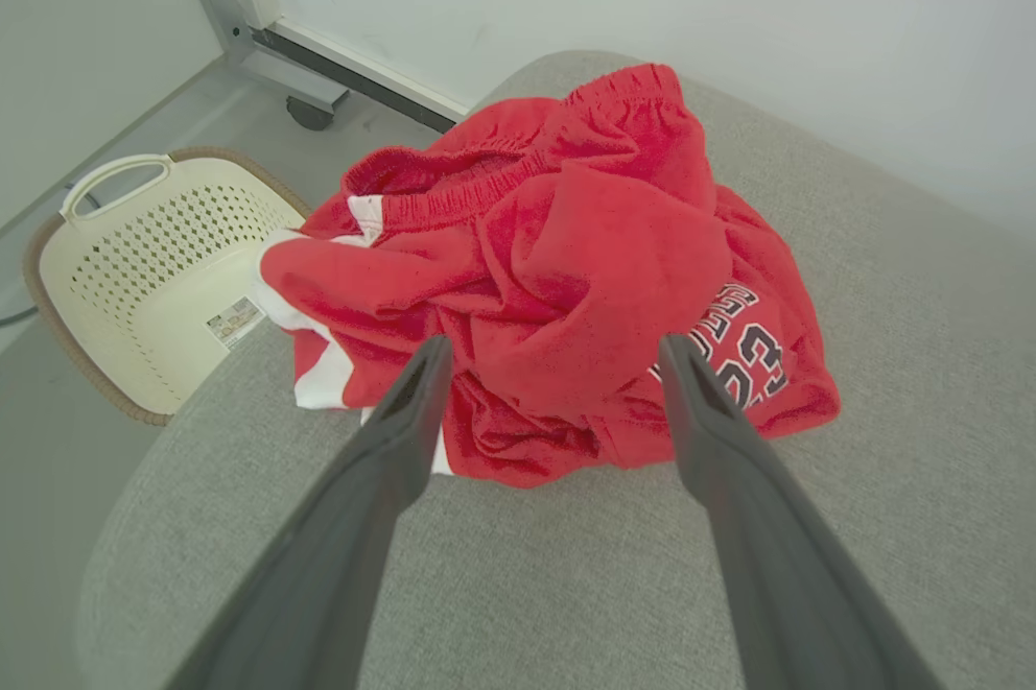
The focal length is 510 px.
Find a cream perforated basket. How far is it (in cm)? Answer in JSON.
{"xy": [163, 262], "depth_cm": 60.5}
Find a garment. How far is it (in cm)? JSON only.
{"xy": [559, 231], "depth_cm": 16.0}
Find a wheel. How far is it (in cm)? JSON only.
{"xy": [310, 116], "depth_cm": 75.1}
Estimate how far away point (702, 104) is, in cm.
39.2
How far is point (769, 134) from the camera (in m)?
0.38
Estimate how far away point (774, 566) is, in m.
0.07
